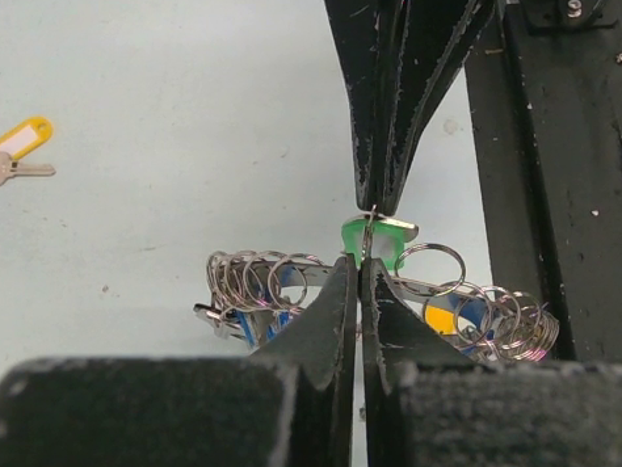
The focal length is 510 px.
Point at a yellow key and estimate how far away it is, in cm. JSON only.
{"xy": [33, 131], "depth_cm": 37.7}
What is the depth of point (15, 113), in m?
0.39
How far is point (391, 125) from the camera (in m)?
0.14
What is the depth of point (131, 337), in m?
0.32
